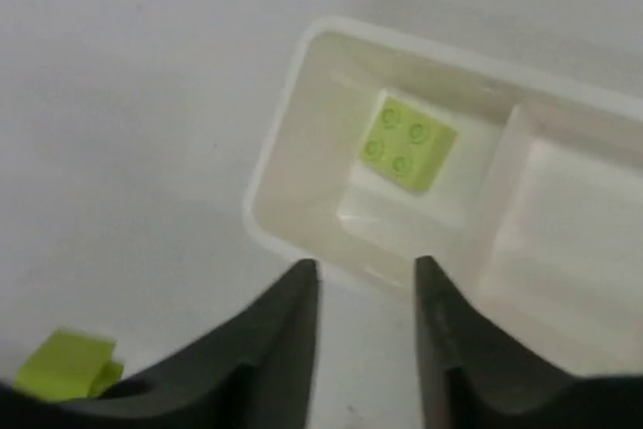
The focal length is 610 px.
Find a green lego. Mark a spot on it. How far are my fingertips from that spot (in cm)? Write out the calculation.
Where the fingertips would meet: pixel (365, 271), depth ≈ 14.9 cm
Green lego: pixel (406, 147), depth ≈ 26.6 cm
Ahead = object depth − fingertip depth = 26.6 − 14.9 = 11.7 cm
Right of the fingertips ≈ 1.4 cm
Down from the fingertips ≈ -3.8 cm
Total distance = √(ahead² + right² + down²) = √(11.7² + 1.4² + (-3.8)²) = 12.4 cm
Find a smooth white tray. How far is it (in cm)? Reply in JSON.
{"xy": [634, 234], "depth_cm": 24.2}
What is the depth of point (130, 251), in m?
0.37
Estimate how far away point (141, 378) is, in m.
0.08
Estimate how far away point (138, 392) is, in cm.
7.1
